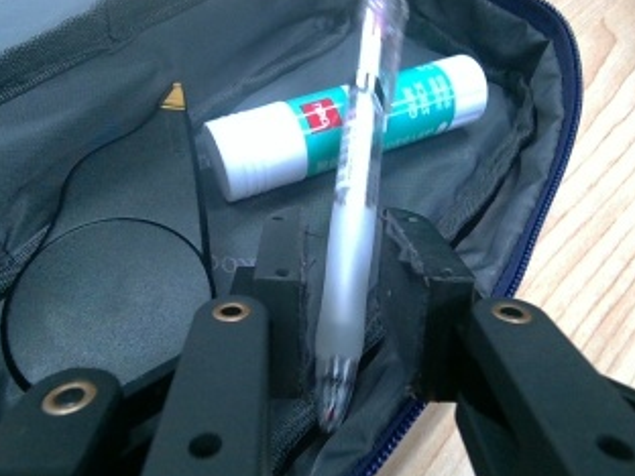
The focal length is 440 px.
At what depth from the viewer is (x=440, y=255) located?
8.2 centimetres

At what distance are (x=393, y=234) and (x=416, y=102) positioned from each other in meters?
0.070

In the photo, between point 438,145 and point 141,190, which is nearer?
point 141,190

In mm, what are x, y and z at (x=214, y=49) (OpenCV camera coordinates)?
(-36, -65, 152)

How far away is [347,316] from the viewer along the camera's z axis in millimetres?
90

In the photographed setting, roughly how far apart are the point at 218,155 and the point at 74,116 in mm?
43

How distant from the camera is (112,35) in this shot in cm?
12.4

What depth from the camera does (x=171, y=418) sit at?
0.051 metres

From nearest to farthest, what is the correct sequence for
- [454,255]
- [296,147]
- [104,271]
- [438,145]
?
[454,255] → [104,271] → [296,147] → [438,145]

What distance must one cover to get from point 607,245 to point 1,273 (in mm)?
199

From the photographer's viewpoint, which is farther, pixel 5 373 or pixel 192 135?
pixel 192 135

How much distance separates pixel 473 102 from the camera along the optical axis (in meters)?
0.153

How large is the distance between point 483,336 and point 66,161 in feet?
0.401

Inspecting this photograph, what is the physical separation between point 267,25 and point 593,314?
0.499 ft

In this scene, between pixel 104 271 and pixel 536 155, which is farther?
pixel 536 155

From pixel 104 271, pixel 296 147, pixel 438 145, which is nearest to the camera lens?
pixel 104 271

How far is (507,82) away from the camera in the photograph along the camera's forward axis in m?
0.179

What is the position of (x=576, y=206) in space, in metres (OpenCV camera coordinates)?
(0.098, -0.012, 0.170)

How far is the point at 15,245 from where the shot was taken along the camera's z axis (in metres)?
0.125

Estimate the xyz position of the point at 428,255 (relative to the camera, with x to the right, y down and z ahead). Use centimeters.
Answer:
(2.0, 0.3, 8.2)

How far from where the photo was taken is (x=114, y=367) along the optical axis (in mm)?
94

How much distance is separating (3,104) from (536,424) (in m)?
0.135

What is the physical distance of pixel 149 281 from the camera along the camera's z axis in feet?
0.346
